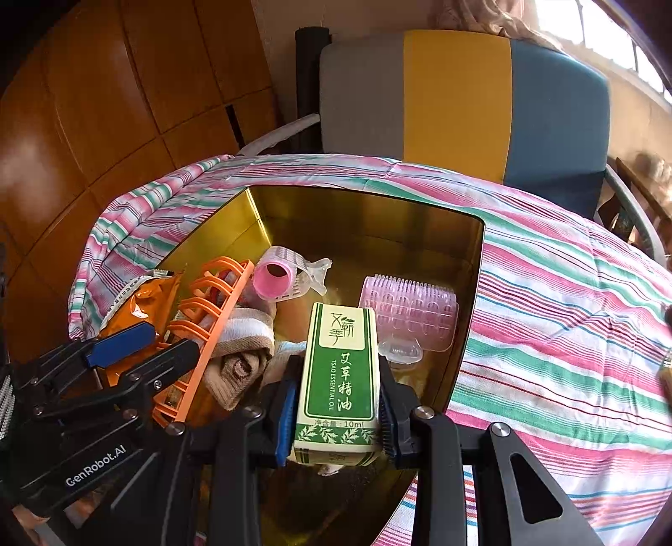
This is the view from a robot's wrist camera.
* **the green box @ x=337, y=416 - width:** 30 millimeters
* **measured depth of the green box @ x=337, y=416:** 86 millimeters
